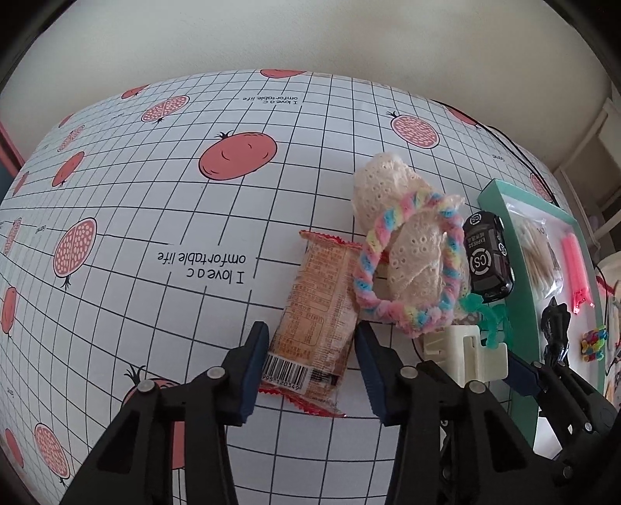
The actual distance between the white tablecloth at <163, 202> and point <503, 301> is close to 11.4 inches.
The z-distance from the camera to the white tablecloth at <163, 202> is 6.4 inches.
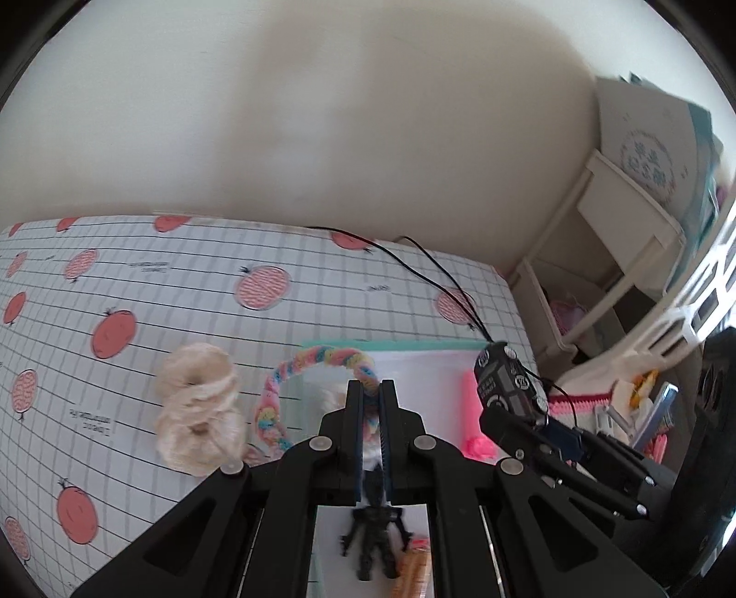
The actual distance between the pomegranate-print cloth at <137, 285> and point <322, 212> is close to 12.3 inches.
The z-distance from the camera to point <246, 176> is 15.1 inches.
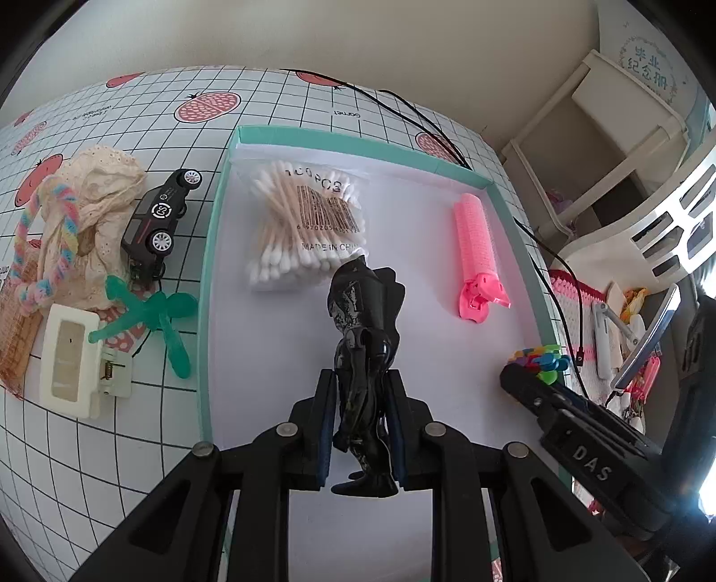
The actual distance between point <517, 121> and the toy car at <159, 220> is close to 21.7 inches.
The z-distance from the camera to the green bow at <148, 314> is 4.0 inches.
